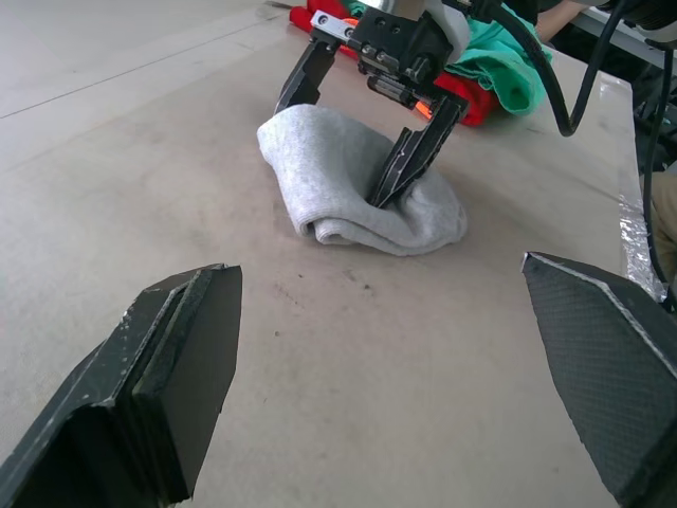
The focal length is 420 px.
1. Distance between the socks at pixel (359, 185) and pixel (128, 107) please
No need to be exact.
0.14 metres
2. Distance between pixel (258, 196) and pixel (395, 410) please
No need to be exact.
0.12 metres
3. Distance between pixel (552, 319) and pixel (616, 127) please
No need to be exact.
0.43 metres
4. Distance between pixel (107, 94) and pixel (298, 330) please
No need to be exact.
0.19 metres
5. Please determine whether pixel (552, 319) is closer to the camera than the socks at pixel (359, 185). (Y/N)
Y
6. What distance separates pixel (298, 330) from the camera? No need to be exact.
0.17 metres
